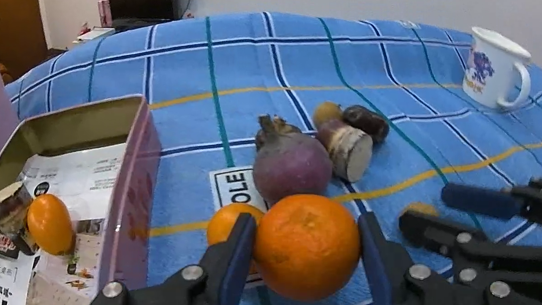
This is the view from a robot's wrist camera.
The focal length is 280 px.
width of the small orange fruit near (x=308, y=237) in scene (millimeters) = 42
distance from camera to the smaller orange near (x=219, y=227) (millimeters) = 125
